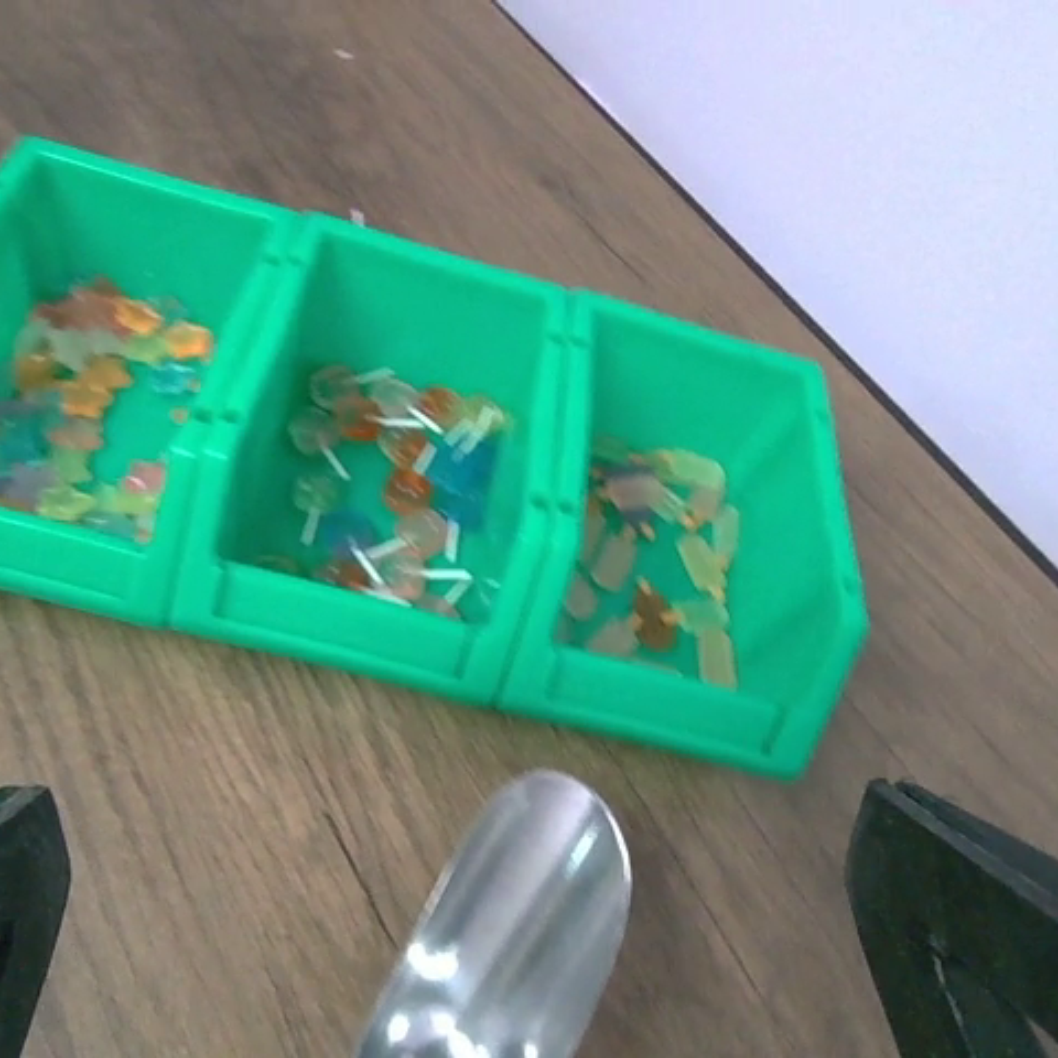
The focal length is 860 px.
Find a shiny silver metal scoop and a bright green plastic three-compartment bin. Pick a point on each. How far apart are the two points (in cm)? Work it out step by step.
Shiny silver metal scoop: at (503, 968), depth ≈ 25.6 cm
Bright green plastic three-compartment bin: at (298, 292), depth ≈ 34.0 cm
Gap across the image ≈ 23.8 cm
Depth gap = 34.0 - 25.6 = 8.4 cm
Total distance = sqrt(gap across the image^2 + depth gap^2) = sqrt(23.8^2 + 8.4^2) = 25.2 cm
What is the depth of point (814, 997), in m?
0.308
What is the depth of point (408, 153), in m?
0.552
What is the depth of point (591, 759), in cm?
34.3
